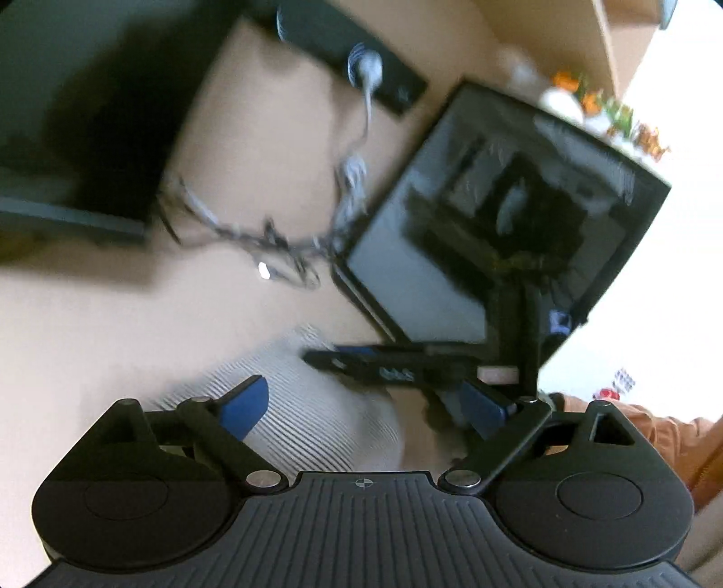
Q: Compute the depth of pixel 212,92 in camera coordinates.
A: 33.6 centimetres.
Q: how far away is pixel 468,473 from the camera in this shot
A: 6.2 centimetres.
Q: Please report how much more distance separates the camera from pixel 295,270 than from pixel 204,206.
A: 8.5 centimetres.
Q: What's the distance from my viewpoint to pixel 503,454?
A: 6.7 centimetres.
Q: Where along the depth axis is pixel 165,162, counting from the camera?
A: 19.2 centimetres.
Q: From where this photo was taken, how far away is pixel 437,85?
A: 50.0 centimetres.
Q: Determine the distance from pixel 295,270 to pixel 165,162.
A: 34.1 centimetres.
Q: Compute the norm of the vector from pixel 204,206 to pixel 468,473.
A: 49.2 centimetres.
